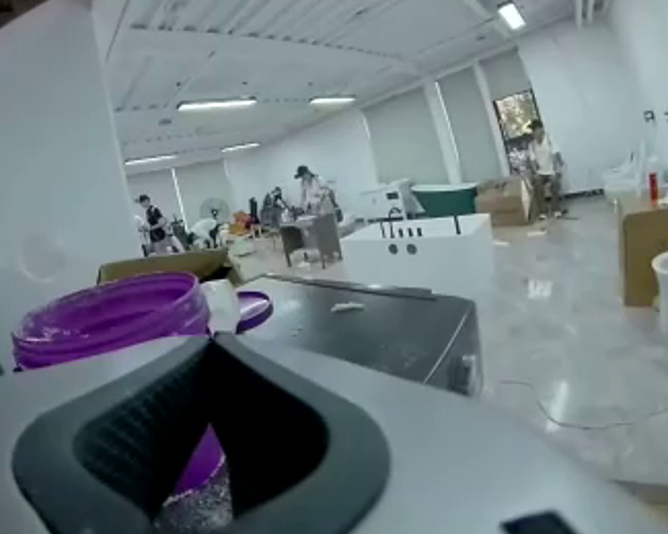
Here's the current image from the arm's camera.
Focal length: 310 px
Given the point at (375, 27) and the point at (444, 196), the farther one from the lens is the point at (444, 196).
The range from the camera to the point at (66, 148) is 1.0 m.
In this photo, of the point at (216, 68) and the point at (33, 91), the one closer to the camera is the point at (33, 91).
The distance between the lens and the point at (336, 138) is 4.9 m.
